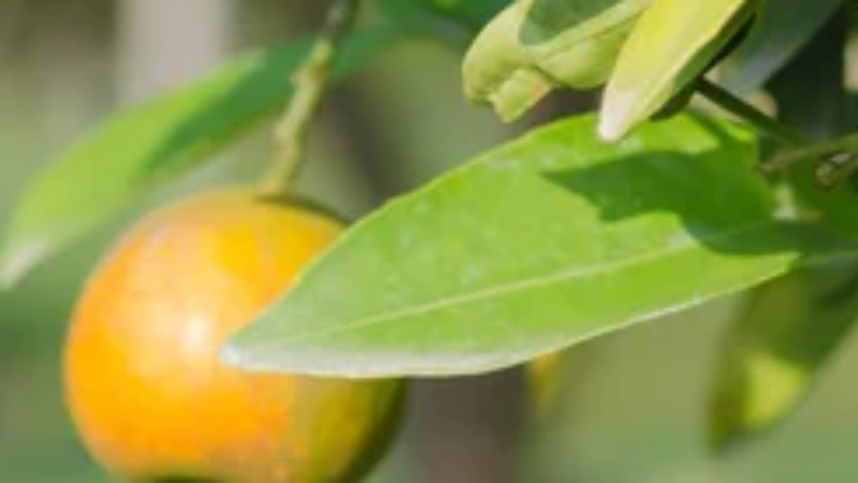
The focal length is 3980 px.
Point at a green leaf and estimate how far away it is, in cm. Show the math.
Position in the image: (530, 257)
Opposite edges: (229, 348), (768, 194)
Size in pixels = √((768 − 229)² + (348 − 194)²) = 561 px
Physical size ≈ 9.3 cm
Distance from the camera = focal length × physical size ÷ size in pixels = 3980 × 9.3 ÷ 561 = 66.0 cm
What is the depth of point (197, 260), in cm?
78.0
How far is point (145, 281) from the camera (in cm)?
78.5
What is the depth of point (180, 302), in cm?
77.7
